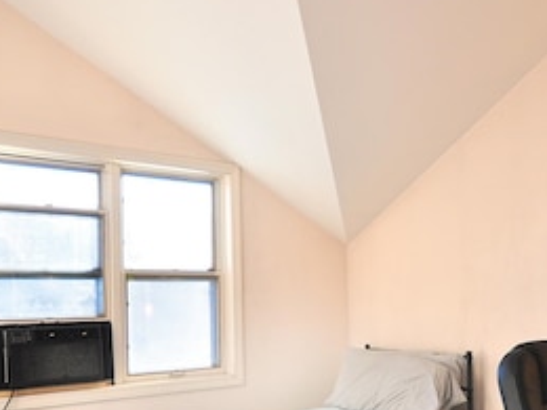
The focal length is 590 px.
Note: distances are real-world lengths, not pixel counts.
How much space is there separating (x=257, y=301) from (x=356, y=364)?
32.4 inches

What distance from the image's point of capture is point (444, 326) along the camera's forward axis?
12.3 ft

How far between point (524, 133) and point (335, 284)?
1.80 meters

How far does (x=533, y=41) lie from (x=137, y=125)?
2.40m

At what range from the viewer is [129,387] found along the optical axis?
360 cm

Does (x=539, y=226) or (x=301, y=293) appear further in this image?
(x=301, y=293)

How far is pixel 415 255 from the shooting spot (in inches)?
157

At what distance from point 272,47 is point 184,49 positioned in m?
0.58

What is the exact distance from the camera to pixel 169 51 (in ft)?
11.2

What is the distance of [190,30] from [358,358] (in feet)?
7.67

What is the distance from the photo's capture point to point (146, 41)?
3.43 meters

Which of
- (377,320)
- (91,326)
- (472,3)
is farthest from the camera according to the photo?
(377,320)

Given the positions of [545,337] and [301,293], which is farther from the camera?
[301,293]

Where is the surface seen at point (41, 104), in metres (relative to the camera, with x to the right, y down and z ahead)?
(-1.32, -0.55, 3.65)

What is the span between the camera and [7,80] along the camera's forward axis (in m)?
3.58

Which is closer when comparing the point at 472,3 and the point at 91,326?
the point at 472,3

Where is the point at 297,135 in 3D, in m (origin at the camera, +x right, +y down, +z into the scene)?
(0.15, -0.38, 3.51)

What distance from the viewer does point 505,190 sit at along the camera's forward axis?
11.4ft

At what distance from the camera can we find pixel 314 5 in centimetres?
272

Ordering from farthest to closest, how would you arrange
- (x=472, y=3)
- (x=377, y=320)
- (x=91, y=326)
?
(x=377, y=320) → (x=91, y=326) → (x=472, y=3)

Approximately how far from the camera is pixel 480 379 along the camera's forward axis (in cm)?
351

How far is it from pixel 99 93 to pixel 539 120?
103 inches

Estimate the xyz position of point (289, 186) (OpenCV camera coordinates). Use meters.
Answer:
(0.12, -0.11, 4.15)
